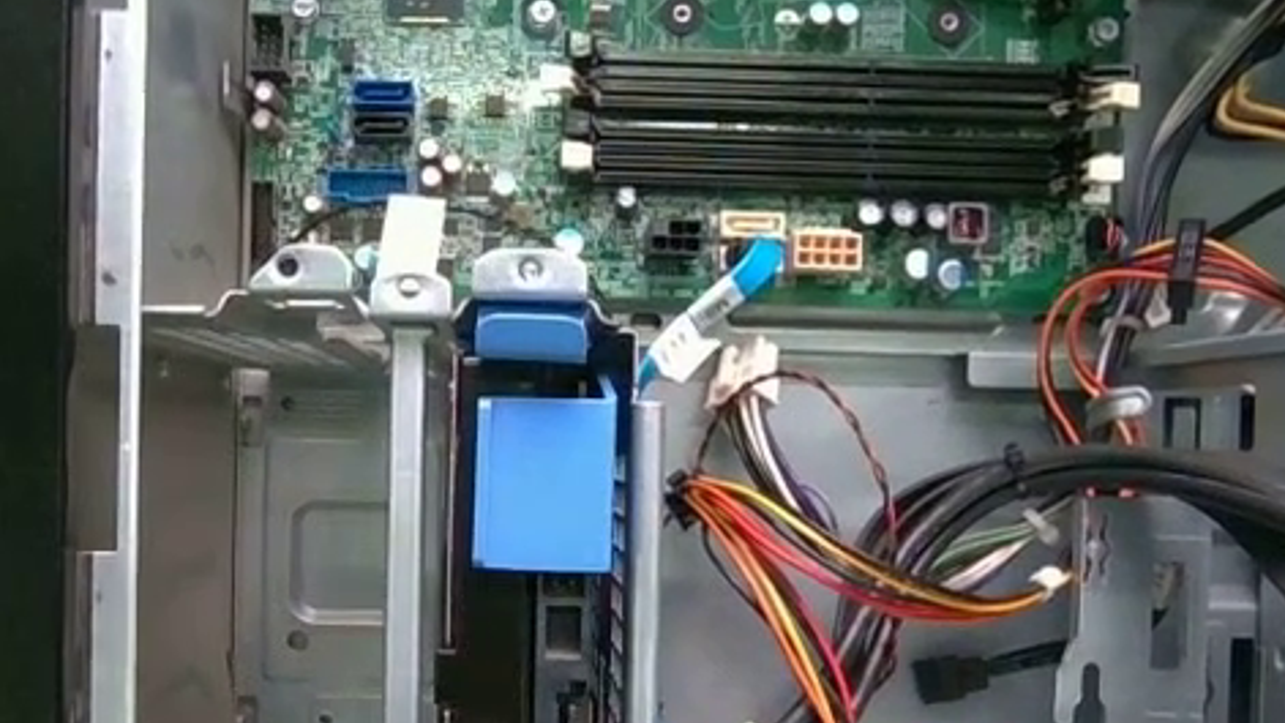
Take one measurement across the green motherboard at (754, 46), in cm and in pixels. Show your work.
Real size ≈ 24.4 cm
Opposite edges: (254, 40), (1122, 52)
Apparent size = √((1122 - 254)² + (52 - 40)²) = 868 px
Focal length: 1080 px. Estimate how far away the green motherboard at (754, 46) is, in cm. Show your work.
Distance = focal length × real size / apparent size = 1080 × 24.4 / 868 = 30.4 cm
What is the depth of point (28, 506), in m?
0.15
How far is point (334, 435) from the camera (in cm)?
31.9
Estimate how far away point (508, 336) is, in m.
0.16
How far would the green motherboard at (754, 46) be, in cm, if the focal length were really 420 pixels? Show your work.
Distance = focal length × real size / apparent size = 420 × 24.4 / 868 = 11.8 cm
